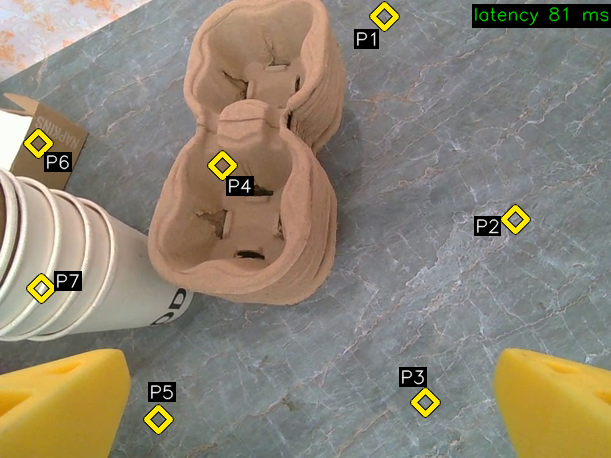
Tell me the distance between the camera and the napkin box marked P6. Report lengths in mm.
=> 357mm
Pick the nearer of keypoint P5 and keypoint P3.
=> Keypoint P3
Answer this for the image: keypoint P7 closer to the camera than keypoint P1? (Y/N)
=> Y
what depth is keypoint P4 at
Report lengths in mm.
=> 252mm
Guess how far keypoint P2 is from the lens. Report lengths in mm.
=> 268mm
